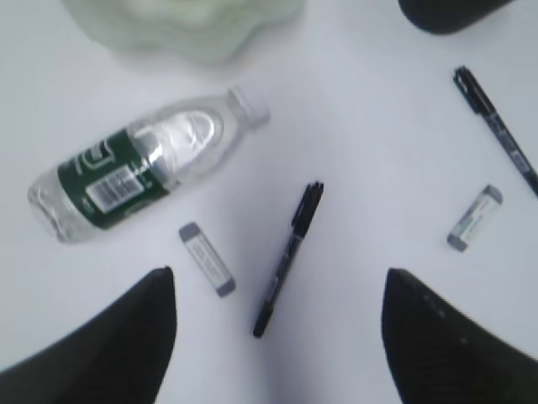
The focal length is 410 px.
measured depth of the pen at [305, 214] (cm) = 33.4
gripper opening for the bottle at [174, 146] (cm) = 5.3
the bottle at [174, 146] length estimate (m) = 0.176
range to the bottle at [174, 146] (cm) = 28.8
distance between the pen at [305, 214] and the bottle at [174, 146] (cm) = 11.7
